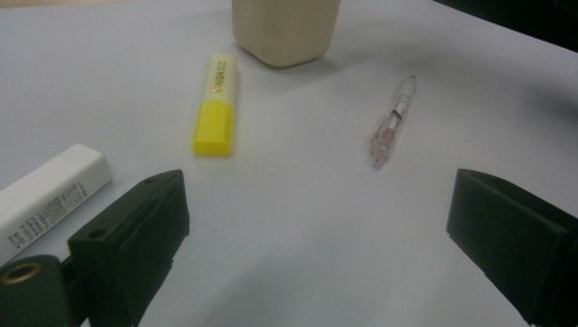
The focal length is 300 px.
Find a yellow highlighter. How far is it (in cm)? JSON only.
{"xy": [213, 131], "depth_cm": 18.8}
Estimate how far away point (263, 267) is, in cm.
14.4
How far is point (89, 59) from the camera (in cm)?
25.0
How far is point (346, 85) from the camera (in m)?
0.277
